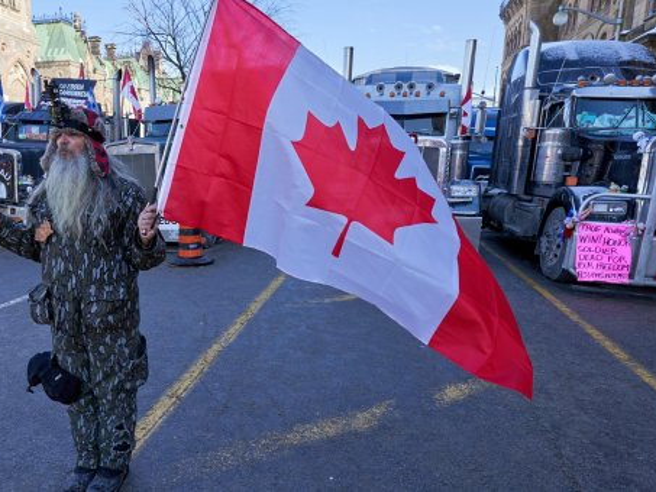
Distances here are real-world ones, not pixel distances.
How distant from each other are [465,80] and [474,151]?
27.6ft

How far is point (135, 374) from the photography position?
2606 millimetres

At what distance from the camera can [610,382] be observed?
4.07 meters

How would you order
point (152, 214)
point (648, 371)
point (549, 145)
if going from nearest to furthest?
point (152, 214) → point (648, 371) → point (549, 145)

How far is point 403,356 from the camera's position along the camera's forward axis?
180 inches

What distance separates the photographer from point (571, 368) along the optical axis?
433 centimetres

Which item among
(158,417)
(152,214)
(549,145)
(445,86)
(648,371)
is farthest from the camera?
(445,86)

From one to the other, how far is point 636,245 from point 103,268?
6.43 m

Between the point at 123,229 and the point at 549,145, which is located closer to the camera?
the point at 123,229

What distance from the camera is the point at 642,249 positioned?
21.0ft

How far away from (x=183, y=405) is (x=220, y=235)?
6.19 ft

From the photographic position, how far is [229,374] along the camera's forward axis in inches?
163

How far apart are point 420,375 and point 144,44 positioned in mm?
23082

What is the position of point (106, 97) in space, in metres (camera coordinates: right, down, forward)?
(-27.47, -18.44, 63.95)

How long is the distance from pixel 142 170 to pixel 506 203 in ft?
22.9

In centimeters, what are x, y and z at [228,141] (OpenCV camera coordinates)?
(-44, -46, 224)

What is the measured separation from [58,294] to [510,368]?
82.8 inches

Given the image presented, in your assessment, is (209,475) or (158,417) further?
(158,417)

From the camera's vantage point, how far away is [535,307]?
240 inches

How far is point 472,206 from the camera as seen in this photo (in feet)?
28.3

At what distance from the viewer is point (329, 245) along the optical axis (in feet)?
7.33

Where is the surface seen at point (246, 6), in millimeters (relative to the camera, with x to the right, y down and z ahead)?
(-347, -1029, 2197)

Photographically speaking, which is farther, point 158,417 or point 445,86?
point 445,86
